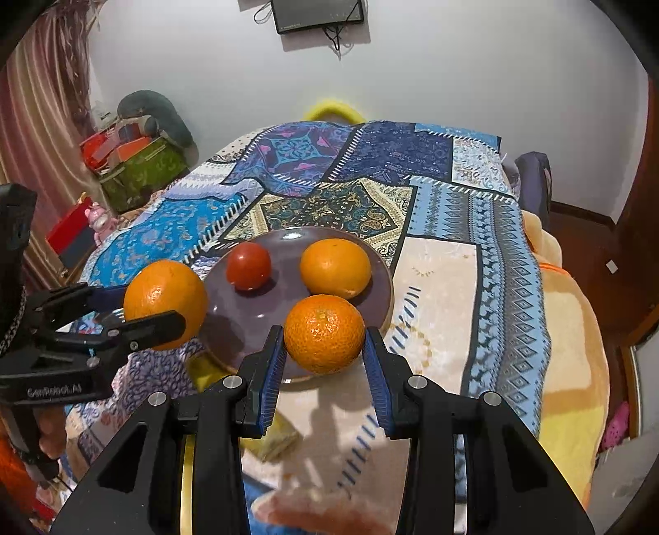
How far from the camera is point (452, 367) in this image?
0.597 feet

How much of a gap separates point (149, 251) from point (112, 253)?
0.314 feet

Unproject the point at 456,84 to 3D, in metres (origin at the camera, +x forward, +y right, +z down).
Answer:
(0.814, 0.620, -0.875)

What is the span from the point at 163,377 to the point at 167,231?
0.23 metres

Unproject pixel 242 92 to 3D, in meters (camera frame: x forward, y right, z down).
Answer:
(1.057, -0.425, -0.959)

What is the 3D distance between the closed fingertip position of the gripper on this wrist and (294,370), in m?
0.07

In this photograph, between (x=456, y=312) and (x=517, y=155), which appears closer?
(x=456, y=312)

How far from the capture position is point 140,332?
0.358 feet

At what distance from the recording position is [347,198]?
352 mm

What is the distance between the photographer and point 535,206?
33.78 inches

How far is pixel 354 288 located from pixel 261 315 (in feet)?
0.31

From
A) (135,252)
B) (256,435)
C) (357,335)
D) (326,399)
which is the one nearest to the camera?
(256,435)

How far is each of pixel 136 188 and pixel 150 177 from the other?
10.1 centimetres

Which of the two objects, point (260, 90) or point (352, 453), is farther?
point (260, 90)

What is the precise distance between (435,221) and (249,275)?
24.4 cm

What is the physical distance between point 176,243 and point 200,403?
33.5cm

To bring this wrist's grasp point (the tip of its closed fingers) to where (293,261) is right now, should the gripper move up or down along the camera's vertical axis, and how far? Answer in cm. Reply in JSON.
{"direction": "up", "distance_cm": 4.8}

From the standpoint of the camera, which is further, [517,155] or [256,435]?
[517,155]

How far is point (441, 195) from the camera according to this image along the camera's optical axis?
0.34m

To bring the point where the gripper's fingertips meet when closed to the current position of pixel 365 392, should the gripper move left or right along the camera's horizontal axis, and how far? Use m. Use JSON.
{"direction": "right", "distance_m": 0.033}

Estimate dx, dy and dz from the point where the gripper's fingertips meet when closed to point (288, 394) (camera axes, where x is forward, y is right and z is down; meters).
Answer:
(0.057, -0.028, 0.062)

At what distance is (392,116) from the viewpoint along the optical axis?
3.418 feet

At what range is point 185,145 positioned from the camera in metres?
1.29

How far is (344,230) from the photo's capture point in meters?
0.32

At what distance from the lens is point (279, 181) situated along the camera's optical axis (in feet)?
1.39

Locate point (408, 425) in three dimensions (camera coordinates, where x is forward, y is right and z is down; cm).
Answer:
(6.1, 2.5, 4.5)

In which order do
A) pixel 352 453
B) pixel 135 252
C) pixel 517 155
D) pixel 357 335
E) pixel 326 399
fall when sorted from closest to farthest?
pixel 357 335 → pixel 352 453 → pixel 326 399 → pixel 135 252 → pixel 517 155
